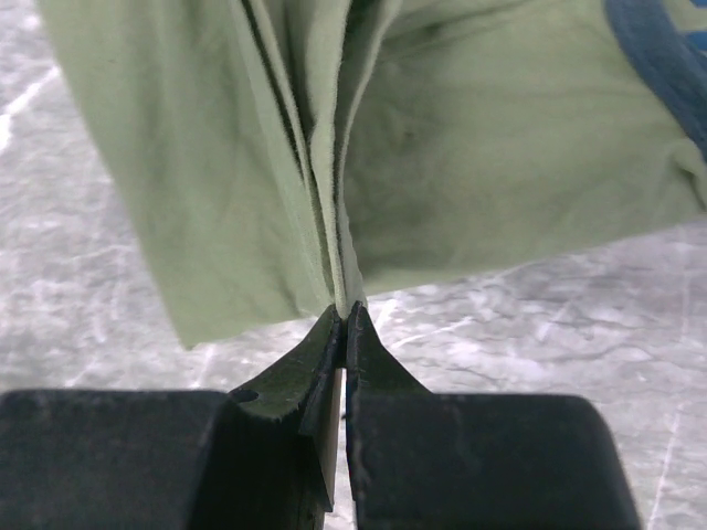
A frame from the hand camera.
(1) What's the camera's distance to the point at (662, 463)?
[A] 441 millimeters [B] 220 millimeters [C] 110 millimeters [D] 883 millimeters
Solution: B
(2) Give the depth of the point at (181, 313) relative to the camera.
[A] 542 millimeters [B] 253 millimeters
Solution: B
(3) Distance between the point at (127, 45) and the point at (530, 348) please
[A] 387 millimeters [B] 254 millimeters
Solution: B
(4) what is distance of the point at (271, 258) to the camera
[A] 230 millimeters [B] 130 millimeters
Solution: A
